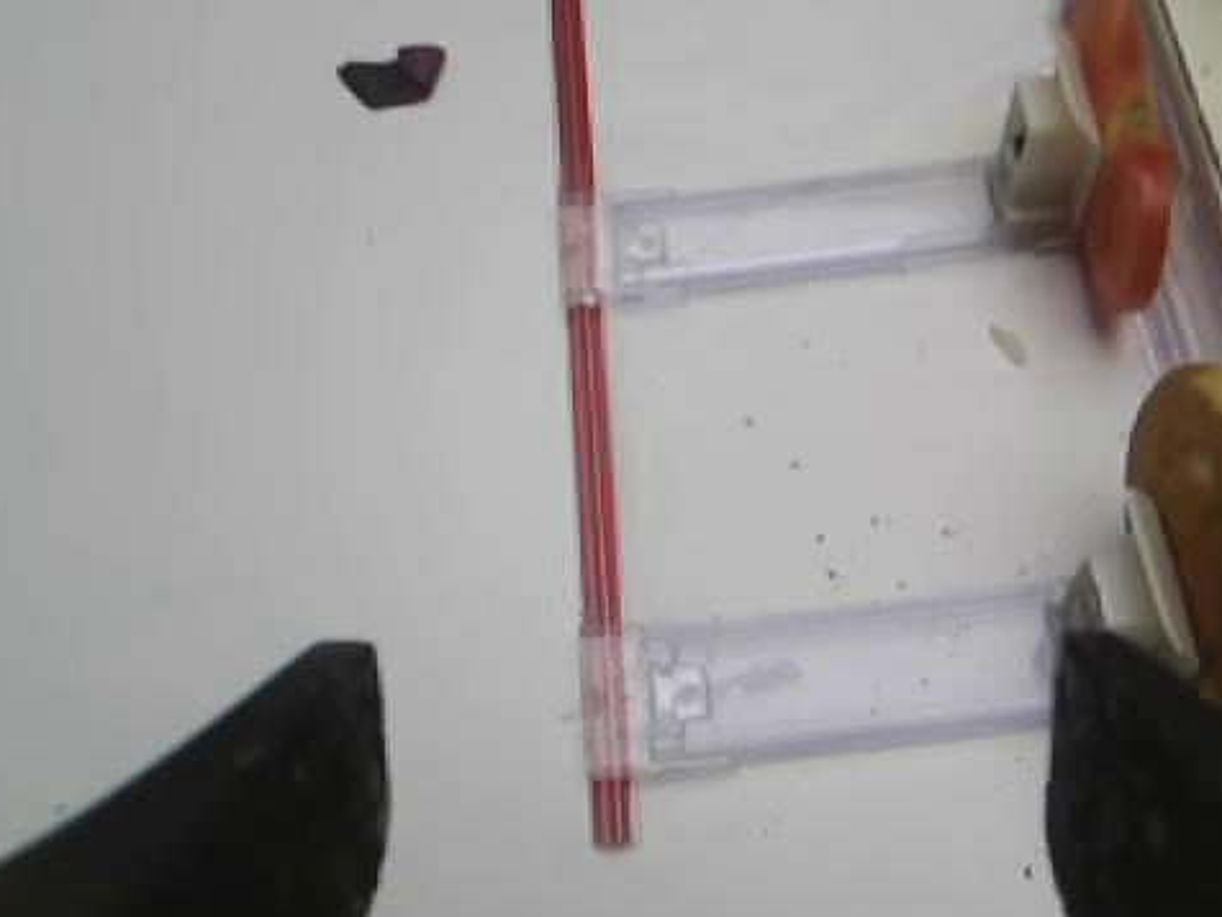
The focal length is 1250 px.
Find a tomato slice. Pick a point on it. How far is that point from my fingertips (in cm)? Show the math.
Where the fingertips would meet: pixel (719, 723), depth: about 12.1 cm
Tomato slice: pixel (1125, 217), depth: about 32.4 cm
Forward = object depth - fingertip depth = 32.4 - 12.1 = 20.3 cm
Right of the fingertips: about 10.6 cm
Down from the fingertips: about -8.3 cm
Distance = sqrt(forward^2 + right^2 + down^2) = sqrt(20.3^2 + 10.6^2 + (-8.3)^2) = 24.4 cm
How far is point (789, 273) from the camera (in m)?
0.38
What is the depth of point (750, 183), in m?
0.40
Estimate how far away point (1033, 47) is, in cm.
41.1
